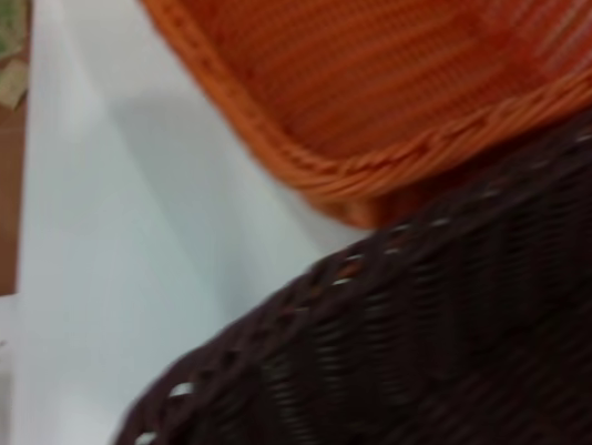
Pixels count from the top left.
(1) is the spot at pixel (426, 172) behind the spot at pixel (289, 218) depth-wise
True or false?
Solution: false
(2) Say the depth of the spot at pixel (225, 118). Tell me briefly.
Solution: The depth of the spot at pixel (225, 118) is 248 millimeters.
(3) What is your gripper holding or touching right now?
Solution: Nothing that can be seen
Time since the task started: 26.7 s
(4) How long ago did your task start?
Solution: 26.7 seconds ago
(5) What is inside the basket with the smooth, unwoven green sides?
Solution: No green basket; the visible ones are woven, orange and dark brown
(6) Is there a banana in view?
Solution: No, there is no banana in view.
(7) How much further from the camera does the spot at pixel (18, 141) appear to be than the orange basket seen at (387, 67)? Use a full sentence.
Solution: Relative to the camera, the spot at pixel (18, 141) is deeper than the orange basket seen at (387, 67) by 719 millimeters.
